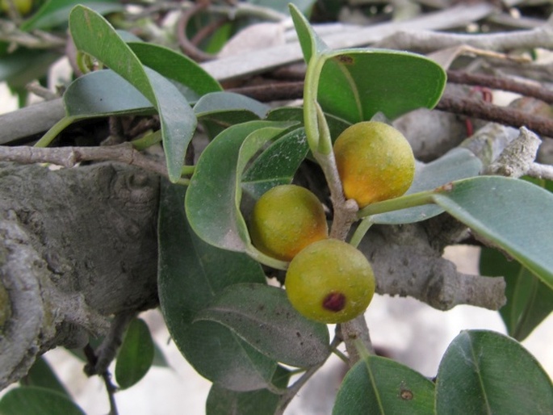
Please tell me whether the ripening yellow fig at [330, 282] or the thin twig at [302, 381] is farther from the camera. Depth comparison of the ripening yellow fig at [330, 282] and the thin twig at [302, 381]: the farther is the thin twig.
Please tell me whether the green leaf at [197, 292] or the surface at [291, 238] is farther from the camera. Depth comparison of the green leaf at [197, 292] and the surface at [291, 238]: the farther is the green leaf at [197, 292].
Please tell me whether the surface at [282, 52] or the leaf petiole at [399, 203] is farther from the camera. Depth comparison of the surface at [282, 52] and the leaf petiole at [399, 203]: the farther is the surface at [282, 52].
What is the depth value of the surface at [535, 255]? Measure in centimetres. The surface at [535, 255] sits 14.6 centimetres from the camera.
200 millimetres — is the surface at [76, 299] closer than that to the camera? Yes
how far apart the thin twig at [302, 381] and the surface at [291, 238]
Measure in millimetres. The actual distance between the thin twig at [302, 381] and the surface at [291, 238] is close to 51 millimetres.
